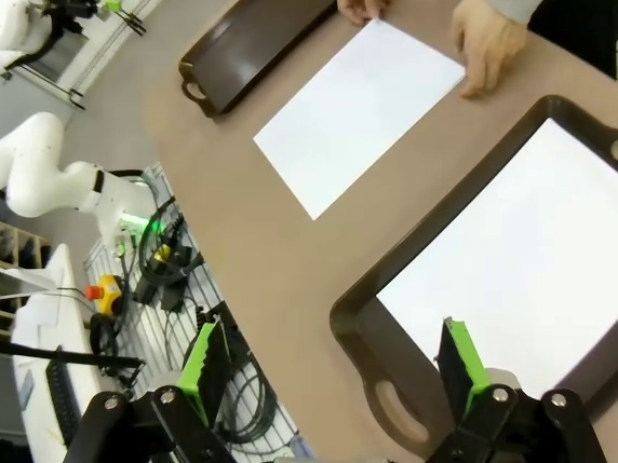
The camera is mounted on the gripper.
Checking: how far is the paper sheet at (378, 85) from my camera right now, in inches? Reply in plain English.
21.9 inches from the camera.
